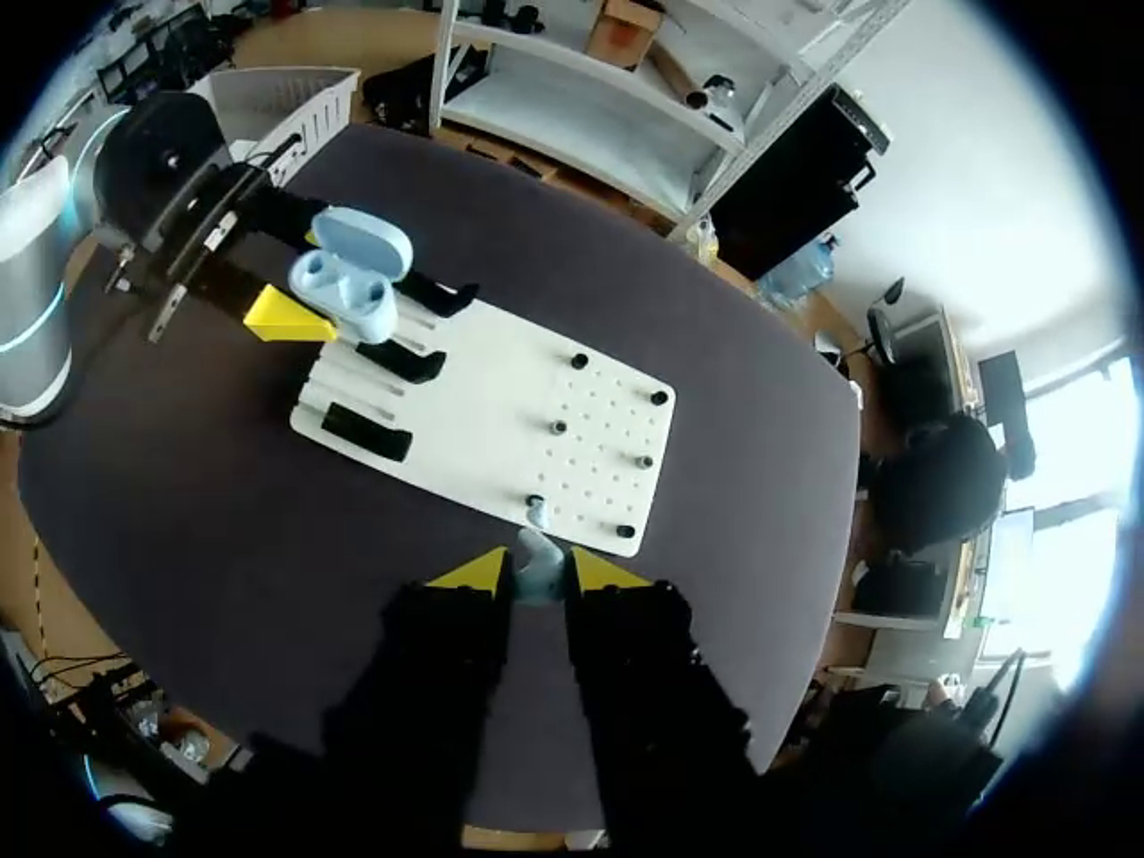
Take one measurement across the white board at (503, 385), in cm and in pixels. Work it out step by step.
Actual size ≈ 15.7 cm
Opposite edges: (457, 501), (529, 321)
Size in pixels = √((529 - 457)² + (501 - 321)²) = 194 px
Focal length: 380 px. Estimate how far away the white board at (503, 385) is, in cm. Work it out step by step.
Depth = focal length × actual size / size in pixels = 380 × 15.7 / 194 = 30.8 cm
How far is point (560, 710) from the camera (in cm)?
25.4
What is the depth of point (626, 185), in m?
1.242
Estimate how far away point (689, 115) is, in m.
0.862
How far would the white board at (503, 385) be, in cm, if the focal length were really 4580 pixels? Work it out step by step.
Depth = focal length × actual size / size in pixels = 4580 × 15.7 / 194 = 370.6 cm
